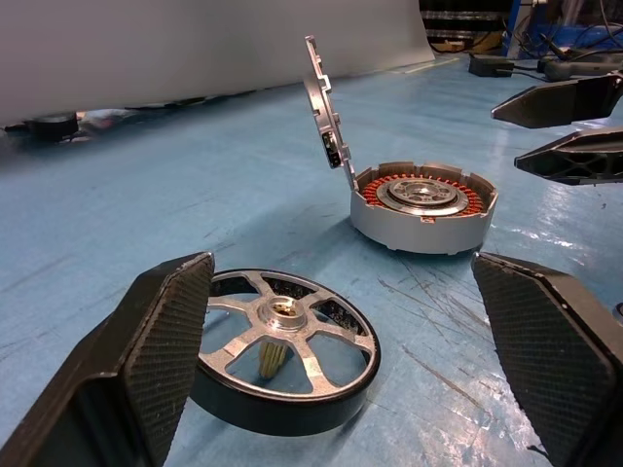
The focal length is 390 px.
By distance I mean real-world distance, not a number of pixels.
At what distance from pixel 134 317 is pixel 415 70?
103.7 centimetres

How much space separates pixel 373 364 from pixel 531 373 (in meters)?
0.067

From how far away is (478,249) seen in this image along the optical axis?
0.249 m

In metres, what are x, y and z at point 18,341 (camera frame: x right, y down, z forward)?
(-0.136, 0.048, 0.176)

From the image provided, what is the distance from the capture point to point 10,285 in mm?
210

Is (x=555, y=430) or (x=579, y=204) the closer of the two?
(x=555, y=430)

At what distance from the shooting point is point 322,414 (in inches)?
4.72

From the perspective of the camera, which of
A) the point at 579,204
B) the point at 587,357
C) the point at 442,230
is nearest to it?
the point at 587,357

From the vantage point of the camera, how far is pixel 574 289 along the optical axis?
0.073 meters

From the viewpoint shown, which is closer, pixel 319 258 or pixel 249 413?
pixel 249 413

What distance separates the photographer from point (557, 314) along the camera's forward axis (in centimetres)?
7.0

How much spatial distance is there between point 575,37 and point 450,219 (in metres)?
1.272

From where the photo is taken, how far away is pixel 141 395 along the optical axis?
0.064m

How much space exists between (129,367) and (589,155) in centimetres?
21.7

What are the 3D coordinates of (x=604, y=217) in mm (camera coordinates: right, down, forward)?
(224, -16, 288)

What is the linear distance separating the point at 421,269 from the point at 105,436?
0.196m

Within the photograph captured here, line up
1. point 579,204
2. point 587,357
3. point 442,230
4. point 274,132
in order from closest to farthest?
point 587,357 < point 442,230 < point 579,204 < point 274,132

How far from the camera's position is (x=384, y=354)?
0.173m

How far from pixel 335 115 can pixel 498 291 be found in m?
0.136

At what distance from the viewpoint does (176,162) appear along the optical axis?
37.7 cm

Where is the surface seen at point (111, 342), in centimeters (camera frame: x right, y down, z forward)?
(-3.3, 1.8, 6.4)

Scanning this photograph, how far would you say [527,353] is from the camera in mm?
81
